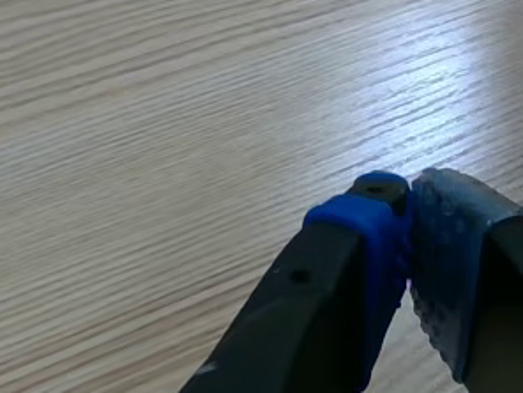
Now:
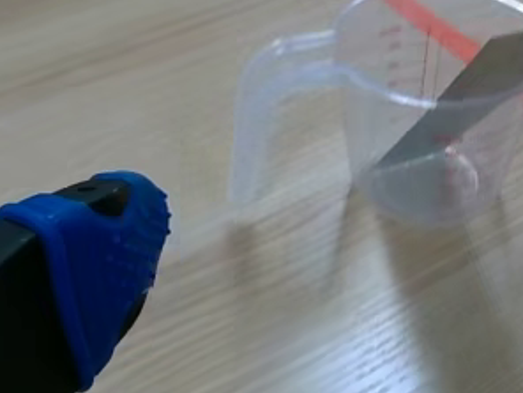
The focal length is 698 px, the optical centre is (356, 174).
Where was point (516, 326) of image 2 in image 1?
out of view
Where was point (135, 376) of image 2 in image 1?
out of view
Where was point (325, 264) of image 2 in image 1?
out of view
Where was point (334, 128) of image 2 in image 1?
out of view
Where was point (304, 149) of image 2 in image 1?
out of view
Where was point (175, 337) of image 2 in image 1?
out of view
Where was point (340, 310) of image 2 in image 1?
out of view
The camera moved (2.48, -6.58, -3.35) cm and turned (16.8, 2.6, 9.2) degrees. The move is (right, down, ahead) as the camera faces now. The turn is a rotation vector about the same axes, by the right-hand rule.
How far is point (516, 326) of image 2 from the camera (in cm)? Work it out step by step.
Match in image 1: out of view, so can't triangulate
Estimated depth ≈ 28.9 cm
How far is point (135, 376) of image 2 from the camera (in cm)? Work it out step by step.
Match in image 1: out of view, so can't triangulate
Estimated depth ≈ 27.2 cm
